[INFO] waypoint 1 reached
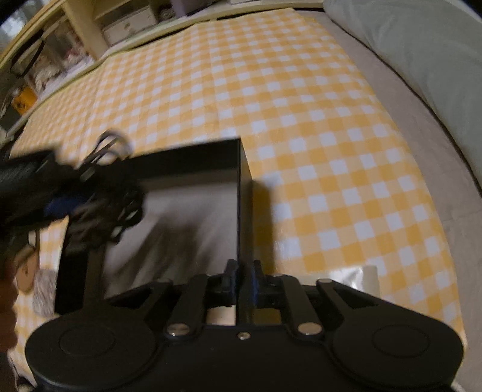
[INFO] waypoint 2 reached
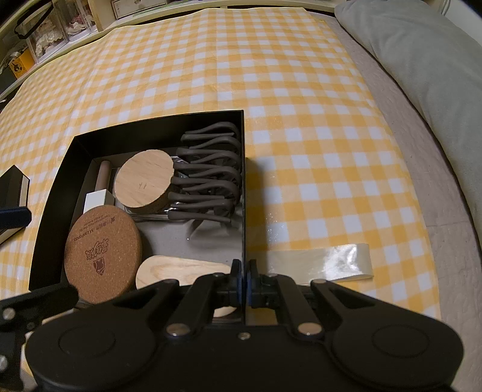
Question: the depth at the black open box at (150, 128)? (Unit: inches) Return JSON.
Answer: {"answer_in": 7.8}

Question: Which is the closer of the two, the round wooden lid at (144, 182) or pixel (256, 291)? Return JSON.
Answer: {"answer": "pixel (256, 291)"}

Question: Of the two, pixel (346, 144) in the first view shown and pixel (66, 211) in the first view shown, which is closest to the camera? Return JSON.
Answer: {"answer": "pixel (66, 211) in the first view shown"}

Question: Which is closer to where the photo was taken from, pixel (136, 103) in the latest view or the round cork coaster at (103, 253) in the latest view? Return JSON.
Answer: {"answer": "round cork coaster at (103, 253) in the latest view"}

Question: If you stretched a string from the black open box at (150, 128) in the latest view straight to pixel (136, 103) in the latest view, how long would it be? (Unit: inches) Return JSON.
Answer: {"answer_in": 5.6}

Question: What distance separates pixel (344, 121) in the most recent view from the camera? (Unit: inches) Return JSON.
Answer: {"answer_in": 10.2}

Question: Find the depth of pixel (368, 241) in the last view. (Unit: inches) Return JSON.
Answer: {"answer_in": 7.9}

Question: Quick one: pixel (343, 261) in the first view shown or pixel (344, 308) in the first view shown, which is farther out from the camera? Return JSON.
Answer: {"answer": "pixel (343, 261) in the first view shown"}

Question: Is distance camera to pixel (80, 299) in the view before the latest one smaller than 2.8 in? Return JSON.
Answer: {"answer": false}

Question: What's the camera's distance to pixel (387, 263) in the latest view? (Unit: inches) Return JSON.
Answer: {"answer_in": 7.4}

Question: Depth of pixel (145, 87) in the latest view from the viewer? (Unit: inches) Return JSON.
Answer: {"answer_in": 11.8}

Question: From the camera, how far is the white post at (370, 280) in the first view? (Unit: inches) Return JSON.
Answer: {"answer_in": 6.8}

